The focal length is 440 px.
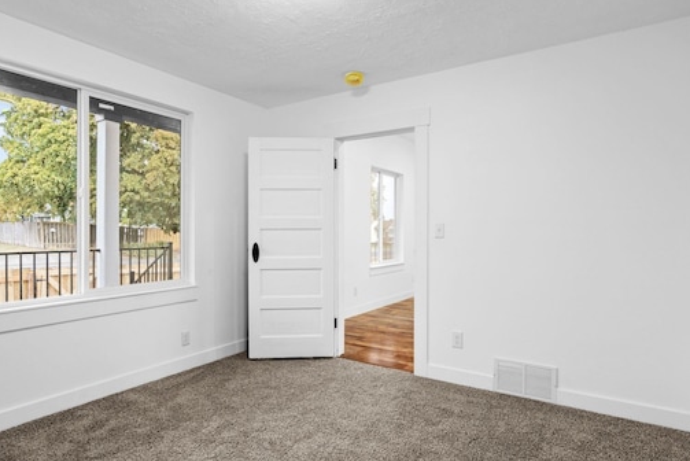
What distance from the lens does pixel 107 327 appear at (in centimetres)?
302

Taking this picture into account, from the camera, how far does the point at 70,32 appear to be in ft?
8.93

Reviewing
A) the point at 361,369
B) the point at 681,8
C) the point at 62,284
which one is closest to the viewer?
the point at 681,8

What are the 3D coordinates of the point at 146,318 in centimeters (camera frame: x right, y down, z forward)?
(-152, 68, 329)

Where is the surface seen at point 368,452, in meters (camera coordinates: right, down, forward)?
(0.12, 1.15, 2.27)

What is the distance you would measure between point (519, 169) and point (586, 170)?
0.42 m

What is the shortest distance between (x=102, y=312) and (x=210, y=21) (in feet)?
6.75

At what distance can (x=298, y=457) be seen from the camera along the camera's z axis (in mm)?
2202

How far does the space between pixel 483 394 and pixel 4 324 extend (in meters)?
3.08

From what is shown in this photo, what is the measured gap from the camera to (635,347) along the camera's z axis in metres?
2.71

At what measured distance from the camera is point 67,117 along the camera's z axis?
2.93m

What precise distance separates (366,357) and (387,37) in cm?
269

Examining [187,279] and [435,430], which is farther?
[187,279]

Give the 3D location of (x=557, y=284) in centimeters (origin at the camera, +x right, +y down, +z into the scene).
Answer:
(143, 37, 297)

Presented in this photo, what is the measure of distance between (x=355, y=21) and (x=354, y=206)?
3.39 metres

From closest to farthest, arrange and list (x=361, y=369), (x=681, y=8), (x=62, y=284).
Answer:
(x=681, y=8)
(x=62, y=284)
(x=361, y=369)

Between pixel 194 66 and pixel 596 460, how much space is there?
11.8 ft

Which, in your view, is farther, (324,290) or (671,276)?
(324,290)

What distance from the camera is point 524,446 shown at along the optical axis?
7.69 ft

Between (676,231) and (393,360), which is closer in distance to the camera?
(676,231)

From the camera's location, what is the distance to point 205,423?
2.58 meters

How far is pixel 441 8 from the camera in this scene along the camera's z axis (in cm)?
248

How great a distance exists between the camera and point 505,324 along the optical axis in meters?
3.16
